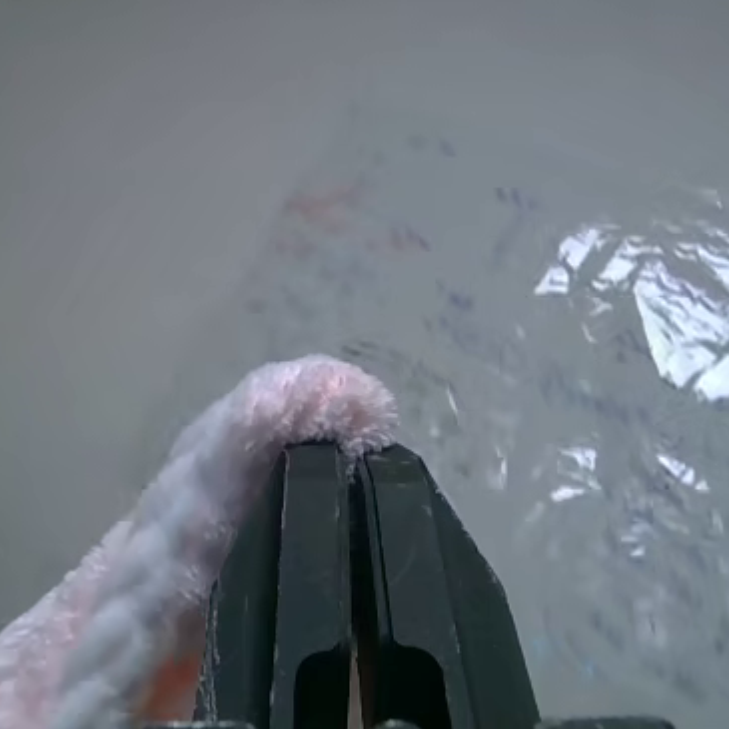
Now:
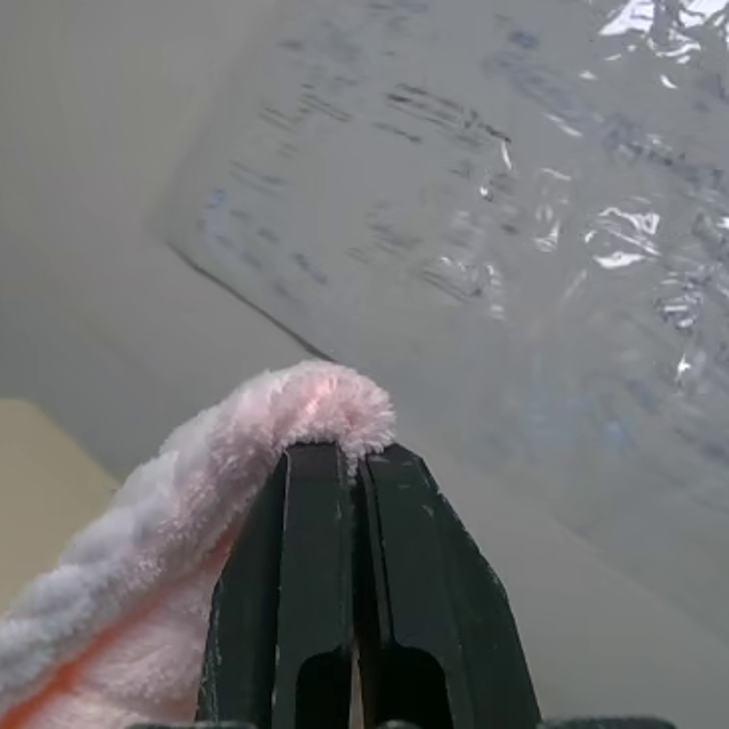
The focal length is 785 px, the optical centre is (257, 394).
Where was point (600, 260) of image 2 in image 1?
[550, 495]
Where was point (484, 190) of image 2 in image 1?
[434, 432]
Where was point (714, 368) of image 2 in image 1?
[670, 598]
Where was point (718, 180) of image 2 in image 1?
[645, 420]
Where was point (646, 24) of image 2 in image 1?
[563, 289]
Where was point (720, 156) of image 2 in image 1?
[643, 400]
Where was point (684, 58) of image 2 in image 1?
[600, 317]
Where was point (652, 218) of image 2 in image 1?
[591, 455]
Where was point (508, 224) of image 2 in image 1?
[459, 463]
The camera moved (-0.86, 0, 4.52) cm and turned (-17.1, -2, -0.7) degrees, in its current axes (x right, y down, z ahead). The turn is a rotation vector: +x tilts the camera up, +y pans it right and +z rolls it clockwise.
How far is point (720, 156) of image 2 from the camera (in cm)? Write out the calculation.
Match in image 1: (643, 400)
Lens distortion: too large to triangulate
Depth by eye: about 112.1 cm
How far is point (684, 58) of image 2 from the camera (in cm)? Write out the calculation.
Match in image 1: (600, 317)
Lens distortion: too large to triangulate
Depth by eye: about 113.6 cm
